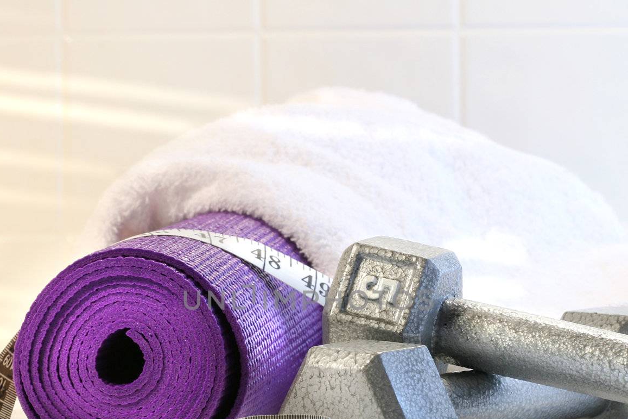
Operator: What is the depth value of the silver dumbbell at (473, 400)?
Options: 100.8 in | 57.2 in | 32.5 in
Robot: 32.5 in
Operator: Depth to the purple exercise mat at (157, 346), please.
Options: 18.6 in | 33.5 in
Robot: 33.5 in
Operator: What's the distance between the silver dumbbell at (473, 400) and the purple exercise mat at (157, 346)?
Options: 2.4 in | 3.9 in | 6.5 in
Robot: 6.5 in
